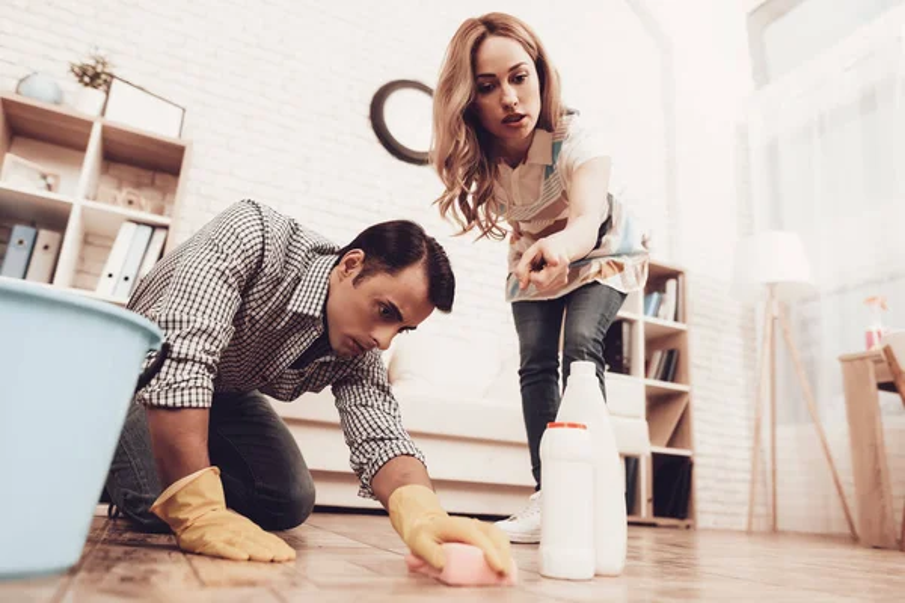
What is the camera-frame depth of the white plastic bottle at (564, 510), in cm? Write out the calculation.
Edges: (567, 422), (567, 580)
Physical size parallel to the image plane ≈ 20.7 cm
Size in the image = 580 − 422 = 158 px
Focal length ≈ 650 px
Depth = focal length × physical size ÷ size in the image = 650 × 20.7 ÷ 158 = 85.2 cm
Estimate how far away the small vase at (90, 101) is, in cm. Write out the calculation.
Edges: (71, 96), (103, 104)
Physical size parallel to the image plane ≈ 12.6 cm
Size in the image = √((103 − 71)² + (104 − 96)²) = 33 px
Depth = focal length × physical size ÷ size in the image = 650 × 12.6 ÷ 33 = 248.2 cm
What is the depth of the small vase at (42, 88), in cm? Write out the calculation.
Edges: (16, 83), (63, 95)
Physical size parallel to the image plane ≈ 18.0 cm
Size in the image = √((63 − 16)² + (95 − 83)²) = 49 px
Depth = focal length × physical size ÷ size in the image = 650 × 18.0 ÷ 49 = 238.8 cm
